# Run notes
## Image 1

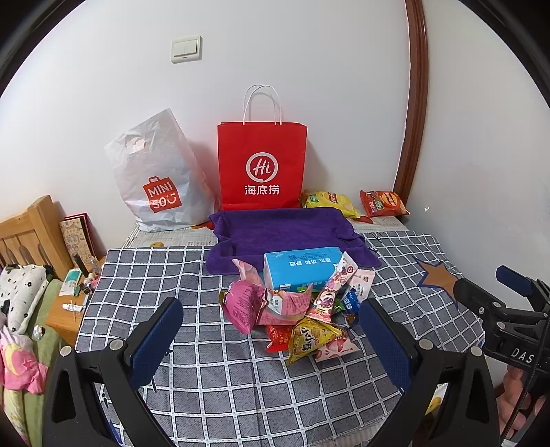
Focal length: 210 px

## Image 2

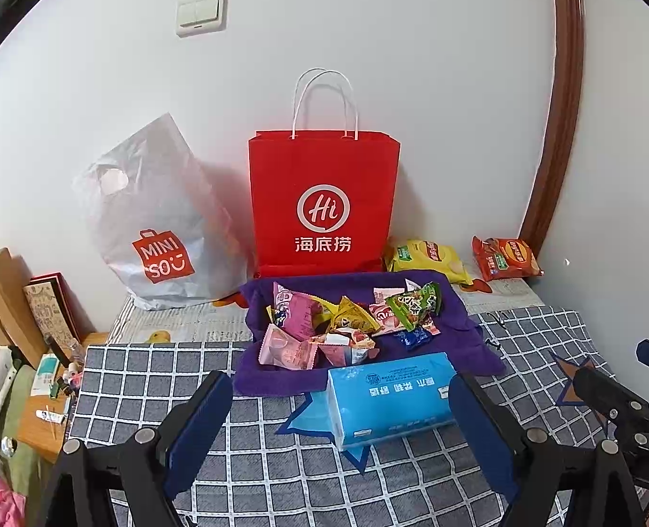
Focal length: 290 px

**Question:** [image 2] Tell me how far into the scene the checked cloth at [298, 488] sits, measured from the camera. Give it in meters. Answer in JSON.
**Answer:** {"result_m": 0.24}

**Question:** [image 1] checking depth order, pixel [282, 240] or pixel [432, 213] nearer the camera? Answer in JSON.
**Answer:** {"result": "pixel [282, 240]"}

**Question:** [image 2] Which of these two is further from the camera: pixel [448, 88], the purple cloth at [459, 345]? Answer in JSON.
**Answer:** {"result": "pixel [448, 88]"}

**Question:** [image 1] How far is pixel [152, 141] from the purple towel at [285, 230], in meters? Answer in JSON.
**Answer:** {"result_m": 0.40}

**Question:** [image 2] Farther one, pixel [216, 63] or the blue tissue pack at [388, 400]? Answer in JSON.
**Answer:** {"result": "pixel [216, 63]"}

